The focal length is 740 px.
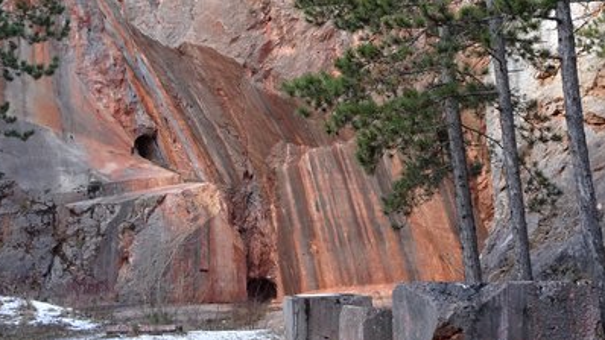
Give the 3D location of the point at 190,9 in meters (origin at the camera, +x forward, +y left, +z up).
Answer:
(33.82, 5.15, 7.39)

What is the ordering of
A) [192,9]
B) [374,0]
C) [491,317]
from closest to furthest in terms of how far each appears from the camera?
1. [491,317]
2. [374,0]
3. [192,9]

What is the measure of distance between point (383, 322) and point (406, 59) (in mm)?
6469

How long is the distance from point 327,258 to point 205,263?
4.54 m

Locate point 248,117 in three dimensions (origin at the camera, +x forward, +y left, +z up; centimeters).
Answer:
(2981, 218, 212)

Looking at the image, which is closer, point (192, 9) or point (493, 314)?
point (493, 314)

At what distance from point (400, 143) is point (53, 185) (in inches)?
581

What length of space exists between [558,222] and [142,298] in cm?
1198

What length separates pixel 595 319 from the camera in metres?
6.56

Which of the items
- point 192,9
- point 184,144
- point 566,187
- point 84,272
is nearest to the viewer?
point 566,187

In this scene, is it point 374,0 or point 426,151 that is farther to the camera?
point 426,151

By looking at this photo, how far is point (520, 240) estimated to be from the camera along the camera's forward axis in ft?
36.4

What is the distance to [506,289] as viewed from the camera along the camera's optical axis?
6593 mm

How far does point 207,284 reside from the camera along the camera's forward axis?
2287 centimetres

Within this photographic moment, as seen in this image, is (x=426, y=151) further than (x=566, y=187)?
No

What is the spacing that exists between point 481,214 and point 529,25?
16798 mm

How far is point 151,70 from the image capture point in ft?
93.0

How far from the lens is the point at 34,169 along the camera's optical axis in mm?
24651

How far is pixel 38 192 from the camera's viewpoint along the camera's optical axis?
2417cm

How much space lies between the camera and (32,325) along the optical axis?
1745cm

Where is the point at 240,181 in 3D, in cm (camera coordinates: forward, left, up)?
(2731, 228, -42)

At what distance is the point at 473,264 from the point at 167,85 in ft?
60.5

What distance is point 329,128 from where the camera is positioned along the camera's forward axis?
1155 centimetres
